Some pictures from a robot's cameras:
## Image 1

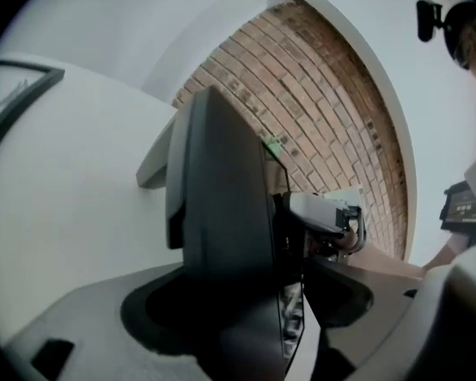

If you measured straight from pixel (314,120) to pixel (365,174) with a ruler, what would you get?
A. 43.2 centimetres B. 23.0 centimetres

A. 43.2 centimetres

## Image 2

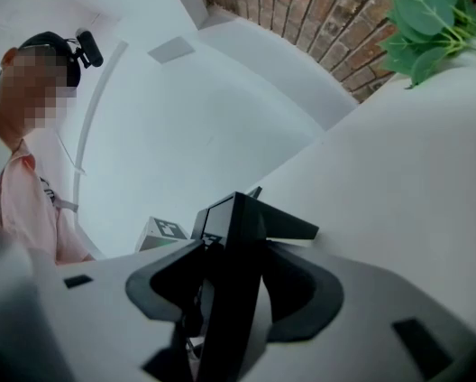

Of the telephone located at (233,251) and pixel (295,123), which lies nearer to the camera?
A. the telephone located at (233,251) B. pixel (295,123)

A. the telephone located at (233,251)

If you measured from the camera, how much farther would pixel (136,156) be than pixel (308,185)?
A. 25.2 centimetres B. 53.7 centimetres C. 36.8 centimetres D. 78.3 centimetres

B. 53.7 centimetres

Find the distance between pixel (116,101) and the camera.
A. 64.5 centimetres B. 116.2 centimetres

A. 64.5 centimetres

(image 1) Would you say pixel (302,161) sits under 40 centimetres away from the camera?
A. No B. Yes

A. No

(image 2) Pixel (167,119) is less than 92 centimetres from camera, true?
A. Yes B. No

A. Yes

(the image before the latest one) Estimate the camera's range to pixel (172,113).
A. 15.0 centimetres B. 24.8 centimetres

B. 24.8 centimetres

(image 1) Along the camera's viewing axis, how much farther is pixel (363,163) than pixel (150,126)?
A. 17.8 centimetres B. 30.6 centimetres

B. 30.6 centimetres

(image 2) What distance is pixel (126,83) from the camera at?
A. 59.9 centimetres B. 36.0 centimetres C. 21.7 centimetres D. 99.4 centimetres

A. 59.9 centimetres

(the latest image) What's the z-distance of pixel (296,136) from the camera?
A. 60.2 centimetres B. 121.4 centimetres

A. 60.2 centimetres

